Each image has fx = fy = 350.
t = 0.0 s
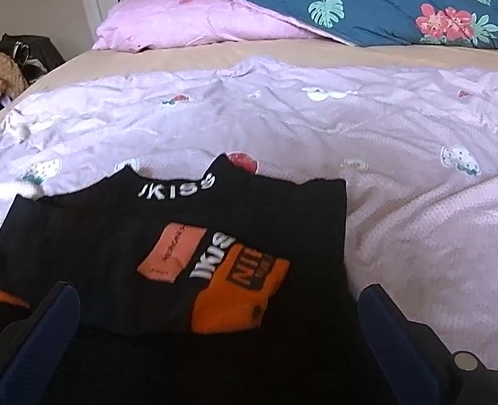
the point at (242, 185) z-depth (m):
0.38
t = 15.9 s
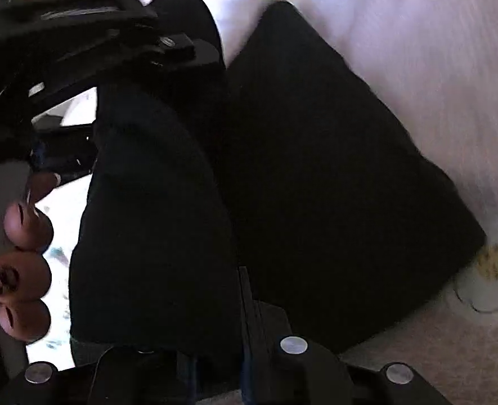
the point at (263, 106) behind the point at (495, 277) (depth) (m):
0.11
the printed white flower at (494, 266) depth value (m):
0.09
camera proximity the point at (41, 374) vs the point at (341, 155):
point at (41, 374)
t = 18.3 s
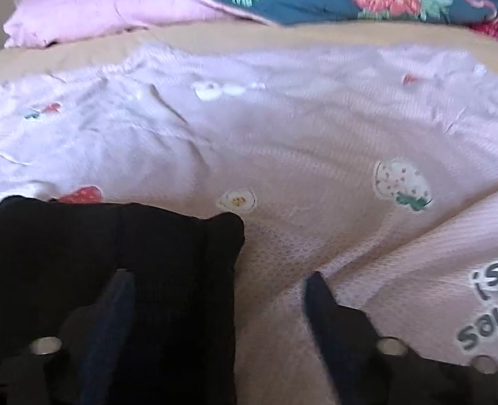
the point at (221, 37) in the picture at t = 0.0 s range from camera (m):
1.08
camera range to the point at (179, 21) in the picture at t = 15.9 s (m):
0.17
